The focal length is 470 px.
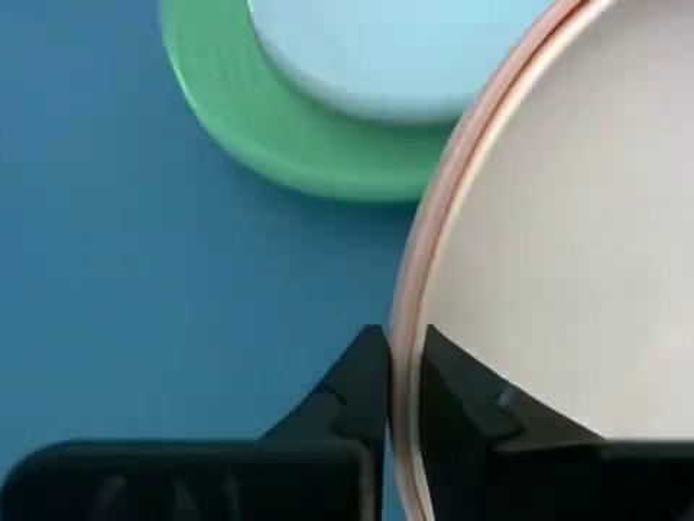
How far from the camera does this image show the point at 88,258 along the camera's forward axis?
288 mm

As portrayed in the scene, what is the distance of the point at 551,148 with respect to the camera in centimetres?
10.7

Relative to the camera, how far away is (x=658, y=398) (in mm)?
124

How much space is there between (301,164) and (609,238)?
143 millimetres

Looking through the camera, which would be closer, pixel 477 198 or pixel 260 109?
pixel 477 198

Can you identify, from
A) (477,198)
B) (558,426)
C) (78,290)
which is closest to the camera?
(558,426)

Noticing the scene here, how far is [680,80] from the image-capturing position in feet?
0.366

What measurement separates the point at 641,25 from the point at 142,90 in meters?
0.292

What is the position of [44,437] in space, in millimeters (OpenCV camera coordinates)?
(-172, 101, 264)

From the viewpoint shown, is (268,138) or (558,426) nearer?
(558,426)

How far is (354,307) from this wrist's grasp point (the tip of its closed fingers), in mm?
131

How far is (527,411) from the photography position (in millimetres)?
65

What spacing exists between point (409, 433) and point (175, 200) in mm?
232

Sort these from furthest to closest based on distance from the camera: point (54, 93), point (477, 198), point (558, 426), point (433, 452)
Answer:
point (54, 93) > point (477, 198) > point (433, 452) > point (558, 426)

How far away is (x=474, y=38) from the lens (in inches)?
9.04

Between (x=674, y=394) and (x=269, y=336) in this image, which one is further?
(x=269, y=336)

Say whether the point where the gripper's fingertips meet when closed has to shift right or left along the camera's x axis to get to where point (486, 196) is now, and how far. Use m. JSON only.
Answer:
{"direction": "right", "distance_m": 0.021}

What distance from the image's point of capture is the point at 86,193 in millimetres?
299

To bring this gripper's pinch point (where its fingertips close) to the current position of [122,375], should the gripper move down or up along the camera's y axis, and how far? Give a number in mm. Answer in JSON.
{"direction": "down", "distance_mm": 45}

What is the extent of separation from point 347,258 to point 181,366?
0.109 m

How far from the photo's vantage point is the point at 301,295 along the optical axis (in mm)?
248

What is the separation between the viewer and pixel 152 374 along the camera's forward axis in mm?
260

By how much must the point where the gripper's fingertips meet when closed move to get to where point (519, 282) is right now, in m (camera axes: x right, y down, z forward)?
(0.030, -0.014, 0.003)

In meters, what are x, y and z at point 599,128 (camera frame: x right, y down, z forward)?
(0.059, -0.031, 0.109)

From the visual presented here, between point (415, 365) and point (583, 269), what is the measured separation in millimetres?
54

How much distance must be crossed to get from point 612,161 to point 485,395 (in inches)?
2.91

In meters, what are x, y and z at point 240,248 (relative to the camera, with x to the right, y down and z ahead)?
(-0.059, -0.007, 0.263)
